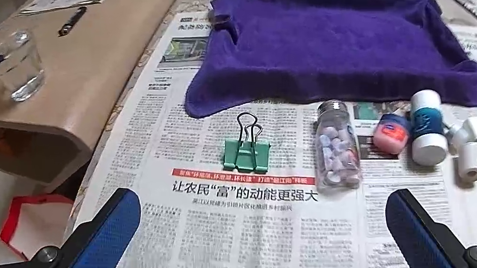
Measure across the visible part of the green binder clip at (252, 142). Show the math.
Physical size ~ 4.3 cm
Opposite edges: (225, 140), (269, 144)
Size in pixels = sqrt((269 - 225)**2 + (144 - 140)**2) = 44 px
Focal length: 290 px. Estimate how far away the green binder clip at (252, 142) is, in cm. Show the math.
Depth = focal length * physical size / size in pixels = 290 * 4.3 / 44 = 28.3 cm
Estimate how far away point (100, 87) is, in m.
0.312
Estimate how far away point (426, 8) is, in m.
0.410
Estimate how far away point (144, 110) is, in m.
0.325
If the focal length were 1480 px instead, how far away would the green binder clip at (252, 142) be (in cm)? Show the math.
Depth = focal length * physical size / size in pixels = 1480 * 4.3 / 44 = 144.6 cm
